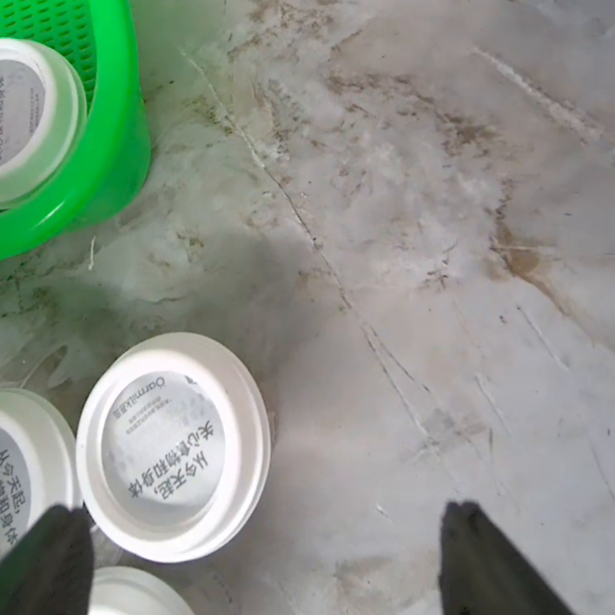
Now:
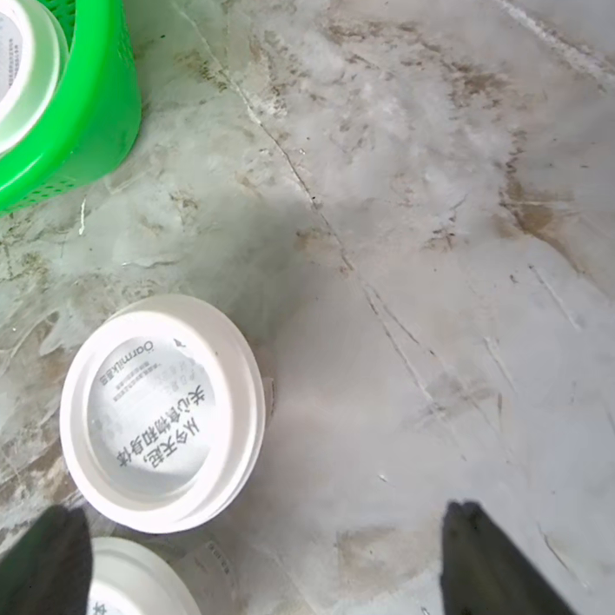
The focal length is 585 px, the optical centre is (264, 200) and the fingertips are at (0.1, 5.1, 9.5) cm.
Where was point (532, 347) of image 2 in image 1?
[520, 385]
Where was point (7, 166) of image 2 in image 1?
[30, 210]
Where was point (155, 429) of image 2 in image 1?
[166, 462]
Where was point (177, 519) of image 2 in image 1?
[186, 549]
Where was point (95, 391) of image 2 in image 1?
[109, 424]
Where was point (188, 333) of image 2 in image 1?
[198, 369]
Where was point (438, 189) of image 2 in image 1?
[432, 233]
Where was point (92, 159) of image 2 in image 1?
[107, 201]
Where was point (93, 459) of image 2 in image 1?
[106, 489]
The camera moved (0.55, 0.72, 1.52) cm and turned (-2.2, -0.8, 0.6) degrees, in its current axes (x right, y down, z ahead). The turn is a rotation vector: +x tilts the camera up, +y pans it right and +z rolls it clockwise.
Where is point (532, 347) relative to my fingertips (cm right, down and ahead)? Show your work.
Same point in image 1: (520, 385)
Lens distortion: small, but non-square pixels can throw off triangulation
Depth ≈ 23.4 cm
Right of the camera ≈ 10.7 cm
Down from the camera ≈ 5.5 cm
From the fingertips = (right, down, depth) - fingertips = (10.7, 5.5, 23.4) - (0.1, 5.1, 9.5) = (10.6, 0.4, 13.9) cm
Would the fingertips close on that exact spot? no
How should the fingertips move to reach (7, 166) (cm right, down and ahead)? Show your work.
Same point in image 1: (30, 210)
Lens distortion: small
Corrected for the turn = (30, 210) rotated by (2.2, 0.8, -0.6) degrees = (39, 190)
Shift in x = 39 - 7 = 32 px
Pixels from centre = 39 - 264 = -225 px
Depth = (focal length × move right - pixels from centre × move ahead) / shift = (585 × 0.55 - (-225) × 1.52) / 32 = (321.75 - (-342)) / 32 = 663.75 / 32 = 20.7 cm
Right of the camera = (x - centre x) × depth / focal length = (7 - 264) × 20.7 / 585 = -9.1 cm
Down from the camera = (y - centre y) × depth / focal length = (166 - 200) × 20.7 / 585 = -1.2 cm
From the fingertips = (right, down, depth) - fingertips = (-9.1, -1.2, 20.7) - (0.1, 5.1, 9.5) = (-9.2, -6.3, 11.2) cm
Would the fingertips close on that exact spot? no
